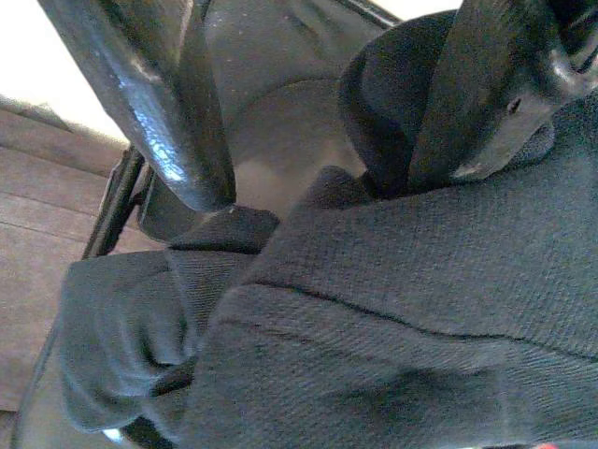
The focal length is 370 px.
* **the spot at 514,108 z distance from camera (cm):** 6.3
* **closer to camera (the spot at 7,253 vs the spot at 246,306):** spot at 246,306
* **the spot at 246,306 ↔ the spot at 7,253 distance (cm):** 50.9
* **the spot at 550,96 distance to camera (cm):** 5.9
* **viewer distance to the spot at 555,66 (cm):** 5.5
